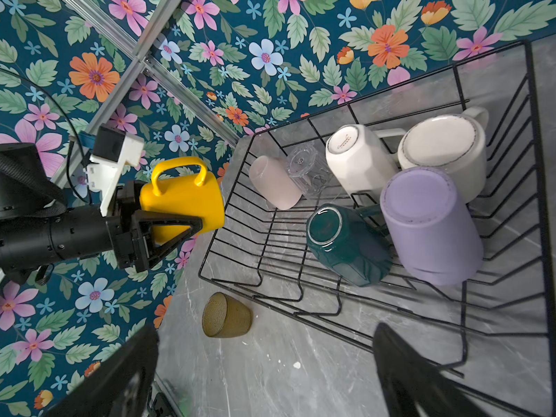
sideways move to the dark green mug at (348, 245)	right: 101 mm
viewer distance to the lilac tumbler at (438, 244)	215 mm
the dark green mug at (348, 245) ahead of fingertips along the gripper's axis	157 mm
required lateral move for the yellow mug at (190, 194)	left
the yellow mug at (190, 194) range from camera	299 mm
the lilac tumbler left/right from fingers	right: 164 mm
